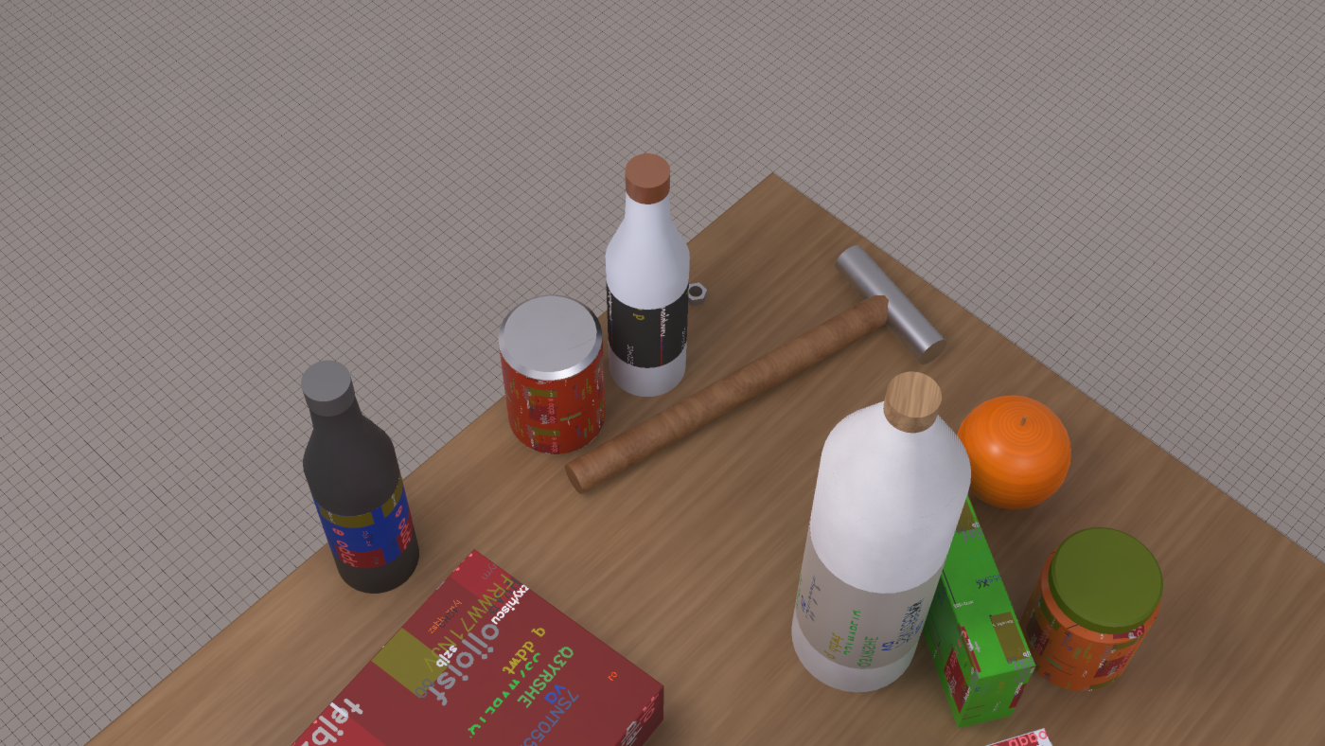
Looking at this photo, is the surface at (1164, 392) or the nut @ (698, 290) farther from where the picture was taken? surface at (1164, 392)
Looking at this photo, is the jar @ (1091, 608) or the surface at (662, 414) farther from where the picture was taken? surface at (662, 414)
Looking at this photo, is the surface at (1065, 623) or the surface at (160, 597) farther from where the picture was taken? surface at (160, 597)
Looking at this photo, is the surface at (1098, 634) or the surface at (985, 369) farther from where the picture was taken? surface at (985, 369)
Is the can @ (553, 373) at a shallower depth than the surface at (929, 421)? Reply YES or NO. NO
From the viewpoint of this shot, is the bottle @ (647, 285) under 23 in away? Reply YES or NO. NO
